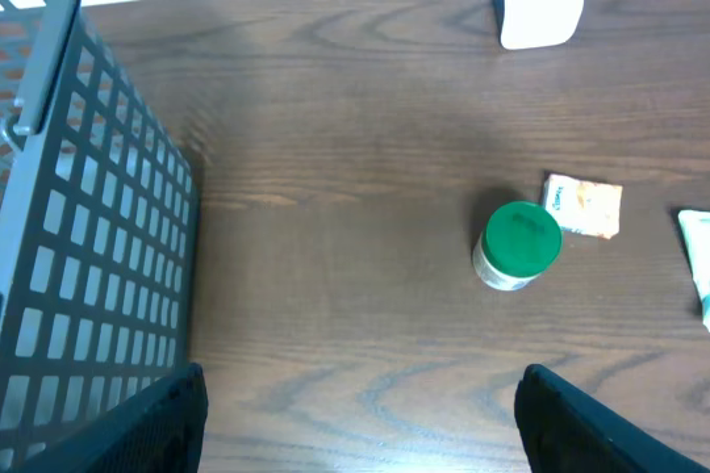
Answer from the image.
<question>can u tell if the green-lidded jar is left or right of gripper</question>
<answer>right</answer>
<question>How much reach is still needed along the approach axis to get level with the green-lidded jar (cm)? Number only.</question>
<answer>26.1</answer>
